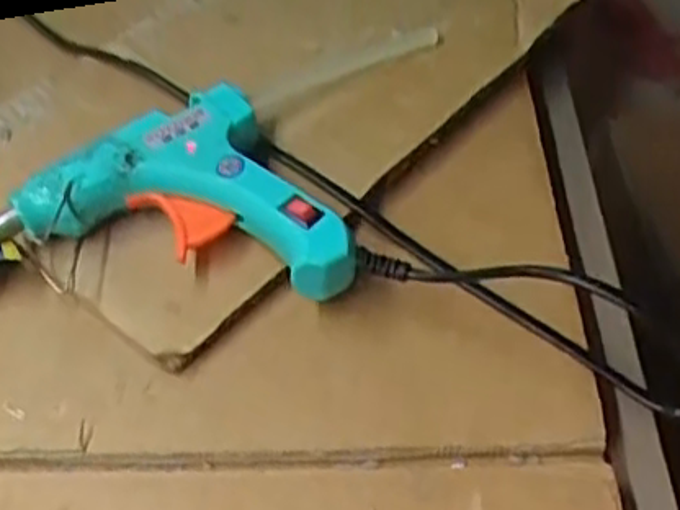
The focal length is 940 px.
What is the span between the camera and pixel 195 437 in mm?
318

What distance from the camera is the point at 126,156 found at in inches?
14.00

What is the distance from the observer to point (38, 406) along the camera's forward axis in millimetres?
325

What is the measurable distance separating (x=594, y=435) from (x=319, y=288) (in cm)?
10.6

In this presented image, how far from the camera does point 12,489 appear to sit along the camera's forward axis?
12.03 inches

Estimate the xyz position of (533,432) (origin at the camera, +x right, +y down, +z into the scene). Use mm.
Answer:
(65, 60, 318)

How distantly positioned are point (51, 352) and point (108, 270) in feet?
0.122

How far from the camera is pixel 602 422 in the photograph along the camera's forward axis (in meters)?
0.320

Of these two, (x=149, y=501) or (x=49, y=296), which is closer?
(x=149, y=501)

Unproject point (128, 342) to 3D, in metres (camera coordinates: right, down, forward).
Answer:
(-0.076, 0.032, 0.337)

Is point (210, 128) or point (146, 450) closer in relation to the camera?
point (146, 450)

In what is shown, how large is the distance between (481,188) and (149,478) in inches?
6.81

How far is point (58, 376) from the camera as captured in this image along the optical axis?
33.1 centimetres

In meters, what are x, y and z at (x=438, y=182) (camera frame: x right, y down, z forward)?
(0.040, -0.030, 0.384)

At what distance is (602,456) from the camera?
31.6 cm

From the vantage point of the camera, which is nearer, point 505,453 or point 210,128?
point 505,453

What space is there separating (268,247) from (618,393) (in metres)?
0.134

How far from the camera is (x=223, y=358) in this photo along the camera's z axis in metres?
0.336

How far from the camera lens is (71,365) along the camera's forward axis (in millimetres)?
334

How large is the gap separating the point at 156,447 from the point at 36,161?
138 millimetres

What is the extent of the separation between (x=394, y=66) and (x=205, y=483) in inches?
7.74
